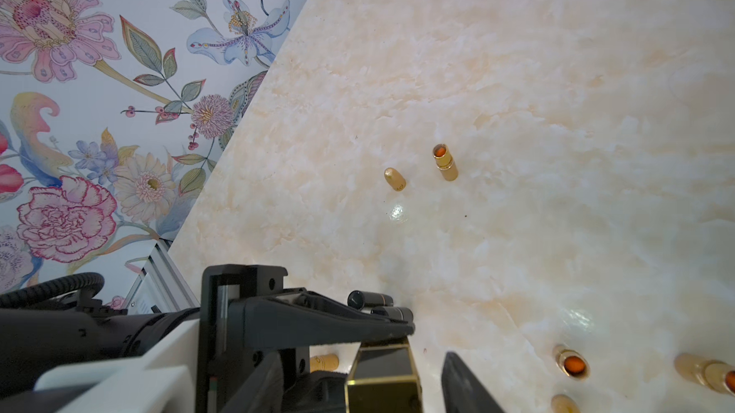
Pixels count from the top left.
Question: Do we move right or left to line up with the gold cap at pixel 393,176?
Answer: Confirmed: right.

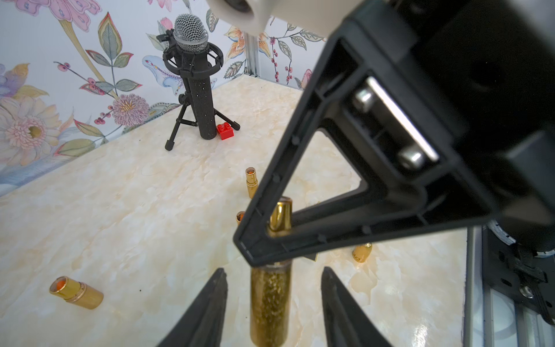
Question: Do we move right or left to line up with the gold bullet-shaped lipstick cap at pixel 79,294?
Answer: Confirmed: left.

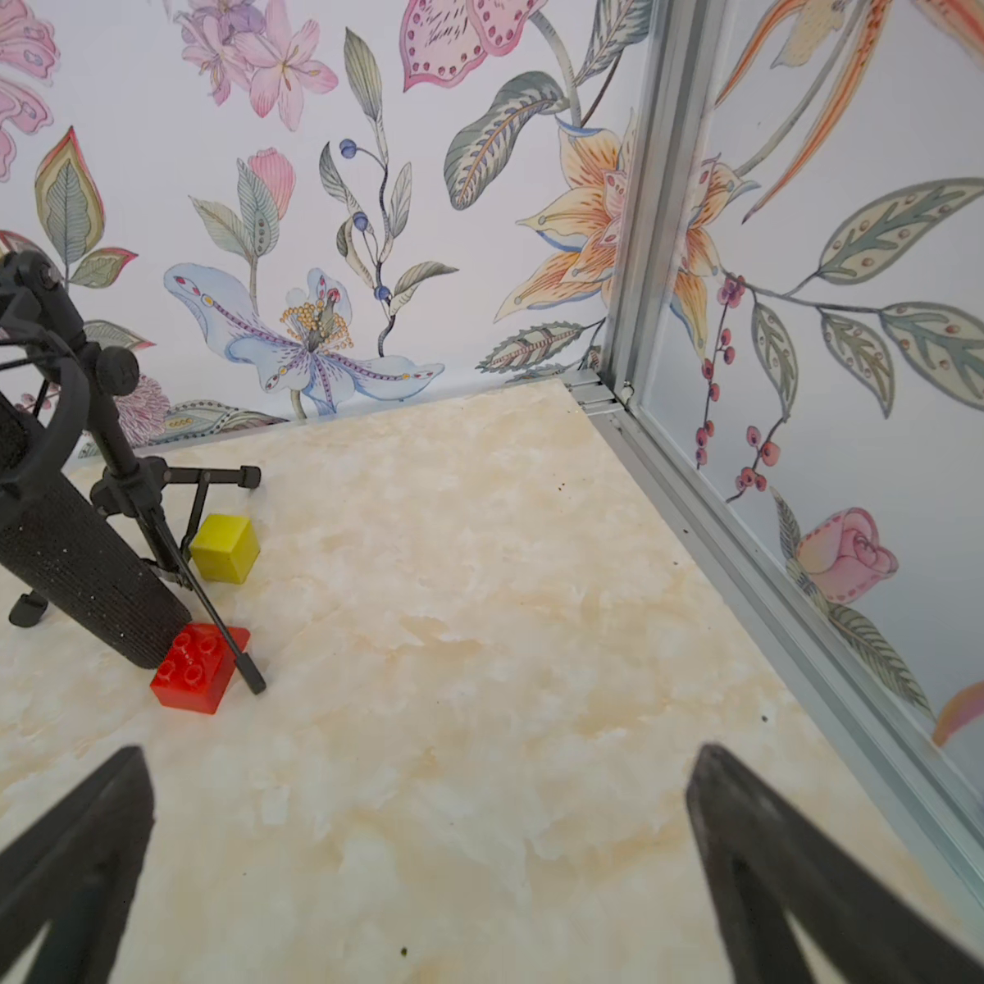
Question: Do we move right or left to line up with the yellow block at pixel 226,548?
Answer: Confirmed: left.

